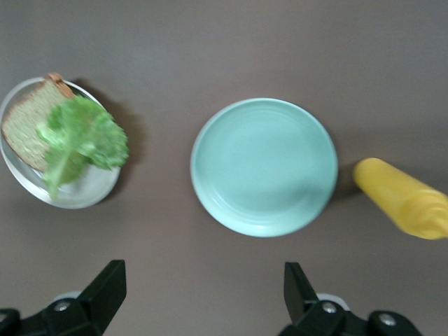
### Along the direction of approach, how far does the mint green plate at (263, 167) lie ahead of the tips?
23.5 centimetres forward.

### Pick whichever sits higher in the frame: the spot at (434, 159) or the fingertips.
The spot at (434, 159) is higher in the frame.

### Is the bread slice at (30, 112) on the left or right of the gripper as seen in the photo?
Left!

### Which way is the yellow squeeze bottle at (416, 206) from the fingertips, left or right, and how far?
Looks like 18.5 centimetres to the right.

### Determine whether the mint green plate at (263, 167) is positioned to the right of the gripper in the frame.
Yep

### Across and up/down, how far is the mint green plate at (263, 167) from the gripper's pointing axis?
The gripper should go 6.8 centimetres to the right and 3.5 centimetres up.

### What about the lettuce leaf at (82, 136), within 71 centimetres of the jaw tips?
Yep

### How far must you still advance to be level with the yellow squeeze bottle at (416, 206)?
Roughly 8.1 centimetres.

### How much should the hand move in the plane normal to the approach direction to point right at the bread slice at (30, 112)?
The alignment correction needed for the bread slice at (30, 112) in the gripper frame is 26.7 centimetres to the left and 11.5 centimetres up.

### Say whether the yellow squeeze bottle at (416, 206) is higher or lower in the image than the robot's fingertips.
The yellow squeeze bottle at (416, 206) is higher in the image.

